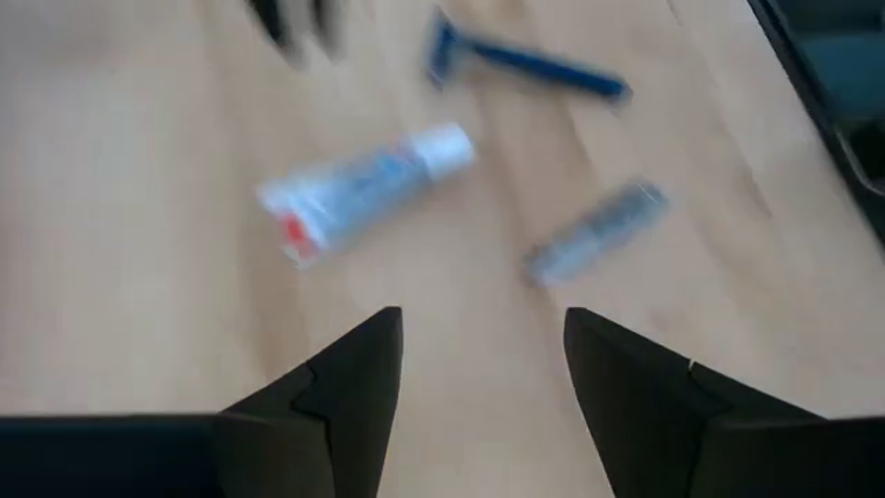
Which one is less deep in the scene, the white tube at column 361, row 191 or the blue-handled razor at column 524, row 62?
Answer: the white tube
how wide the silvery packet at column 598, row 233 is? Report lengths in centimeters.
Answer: 2.3 centimeters
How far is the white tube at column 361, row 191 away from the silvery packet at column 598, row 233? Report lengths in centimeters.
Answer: 12.0 centimeters
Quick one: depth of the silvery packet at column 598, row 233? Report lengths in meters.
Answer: 0.229 meters
